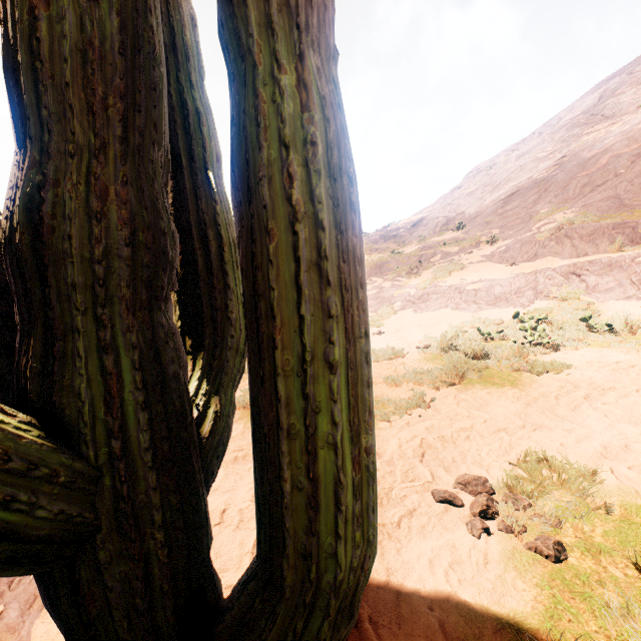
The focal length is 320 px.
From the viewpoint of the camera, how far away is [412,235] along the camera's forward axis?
30859 mm

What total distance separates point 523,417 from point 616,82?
3849 cm

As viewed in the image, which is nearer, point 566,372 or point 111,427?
point 111,427

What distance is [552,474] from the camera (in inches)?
94.6

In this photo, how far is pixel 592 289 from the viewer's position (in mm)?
9539

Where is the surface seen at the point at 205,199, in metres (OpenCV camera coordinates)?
(-0.59, -0.62, 1.64)

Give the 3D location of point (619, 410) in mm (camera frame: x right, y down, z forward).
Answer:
(3074, 922, 3295)

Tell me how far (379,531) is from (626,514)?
58.9 inches

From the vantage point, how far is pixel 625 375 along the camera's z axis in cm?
432

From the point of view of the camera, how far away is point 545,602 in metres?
1.45

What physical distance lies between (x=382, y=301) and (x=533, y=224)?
8346mm

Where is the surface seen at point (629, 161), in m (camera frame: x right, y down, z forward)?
(14.26, -7.33, 14.79)

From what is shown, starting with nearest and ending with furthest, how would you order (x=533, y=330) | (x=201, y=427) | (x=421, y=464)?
1. (x=201, y=427)
2. (x=421, y=464)
3. (x=533, y=330)

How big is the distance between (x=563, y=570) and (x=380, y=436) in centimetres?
186

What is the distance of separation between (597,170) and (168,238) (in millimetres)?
21542

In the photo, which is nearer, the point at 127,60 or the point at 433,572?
the point at 127,60

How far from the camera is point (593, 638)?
50.4 inches

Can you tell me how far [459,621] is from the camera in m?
1.36

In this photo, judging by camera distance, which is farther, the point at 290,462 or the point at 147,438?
the point at 147,438

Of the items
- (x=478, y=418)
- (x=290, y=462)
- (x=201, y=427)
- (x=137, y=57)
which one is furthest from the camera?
(x=478, y=418)

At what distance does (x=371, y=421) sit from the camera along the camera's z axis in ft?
3.10

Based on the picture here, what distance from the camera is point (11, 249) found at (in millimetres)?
915

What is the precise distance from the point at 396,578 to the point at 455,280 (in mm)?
13760
